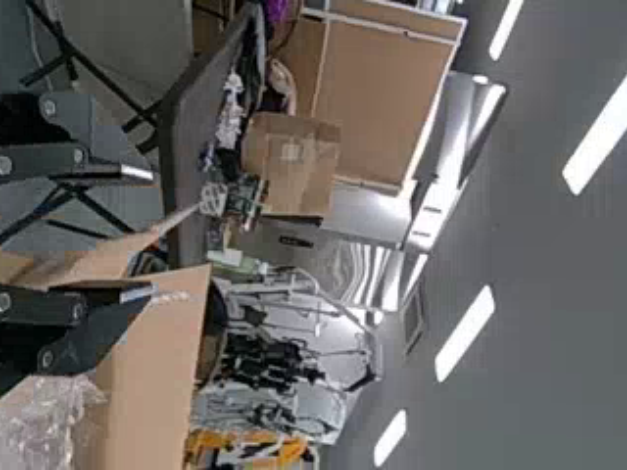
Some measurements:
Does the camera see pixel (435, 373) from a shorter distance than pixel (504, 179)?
No.

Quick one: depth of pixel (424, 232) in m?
Around 4.46 meters.

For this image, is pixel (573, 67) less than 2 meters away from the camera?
No.

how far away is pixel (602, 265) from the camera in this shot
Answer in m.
Around 2.41 meters.

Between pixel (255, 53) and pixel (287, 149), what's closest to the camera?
Pixel (255, 53).

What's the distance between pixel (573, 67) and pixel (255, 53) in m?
Around 3.00 meters.

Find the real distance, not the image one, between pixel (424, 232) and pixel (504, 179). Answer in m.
Around 0.97 meters.

